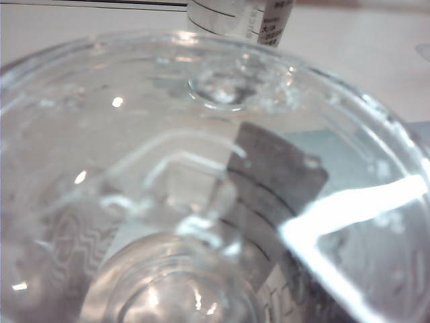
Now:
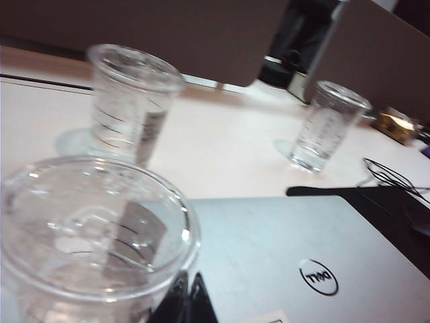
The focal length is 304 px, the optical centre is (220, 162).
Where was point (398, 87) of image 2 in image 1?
out of view
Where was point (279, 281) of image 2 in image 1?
out of view
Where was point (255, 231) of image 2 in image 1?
out of view
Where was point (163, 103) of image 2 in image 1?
out of view
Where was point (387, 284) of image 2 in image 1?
out of view
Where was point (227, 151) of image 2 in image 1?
[354, 65]
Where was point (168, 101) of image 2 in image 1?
out of view
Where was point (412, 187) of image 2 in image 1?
out of view
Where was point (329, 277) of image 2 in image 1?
out of view
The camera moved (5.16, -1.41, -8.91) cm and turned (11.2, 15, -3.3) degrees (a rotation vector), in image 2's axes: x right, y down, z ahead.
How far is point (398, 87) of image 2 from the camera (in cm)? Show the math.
In image 1: out of view, so can't triangulate
Estimated depth ≈ 113.3 cm
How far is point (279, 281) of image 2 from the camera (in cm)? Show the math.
In image 1: out of view, so can't triangulate
Estimated depth ≈ 27.1 cm
